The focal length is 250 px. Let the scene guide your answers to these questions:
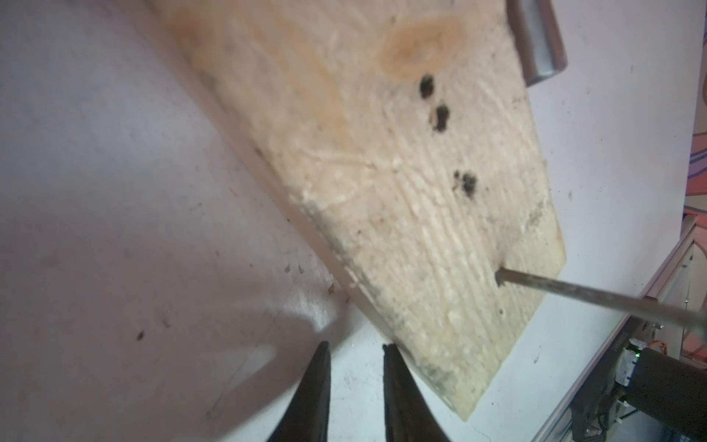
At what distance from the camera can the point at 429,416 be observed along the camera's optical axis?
62 millimetres

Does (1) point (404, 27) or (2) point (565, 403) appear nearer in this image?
(1) point (404, 27)

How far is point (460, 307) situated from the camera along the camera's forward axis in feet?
0.30

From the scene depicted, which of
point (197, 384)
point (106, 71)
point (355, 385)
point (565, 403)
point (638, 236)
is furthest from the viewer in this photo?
point (638, 236)

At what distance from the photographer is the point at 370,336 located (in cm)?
11.4

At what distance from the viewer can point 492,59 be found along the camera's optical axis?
7.9cm

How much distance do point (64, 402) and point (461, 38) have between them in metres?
0.15

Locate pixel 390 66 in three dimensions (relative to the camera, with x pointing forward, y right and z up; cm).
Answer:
(6.3, 0.9, 3.6)

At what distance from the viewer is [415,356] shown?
8.6 cm

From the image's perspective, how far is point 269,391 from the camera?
0.09 m

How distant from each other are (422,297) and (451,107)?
0.06 metres

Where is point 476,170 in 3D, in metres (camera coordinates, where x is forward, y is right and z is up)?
(0.085, 0.042, 0.015)

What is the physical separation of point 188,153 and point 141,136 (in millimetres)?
11

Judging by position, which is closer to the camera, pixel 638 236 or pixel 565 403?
pixel 565 403

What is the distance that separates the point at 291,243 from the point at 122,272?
0.05 metres

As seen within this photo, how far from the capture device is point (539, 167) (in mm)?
101

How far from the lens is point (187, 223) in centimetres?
7.3
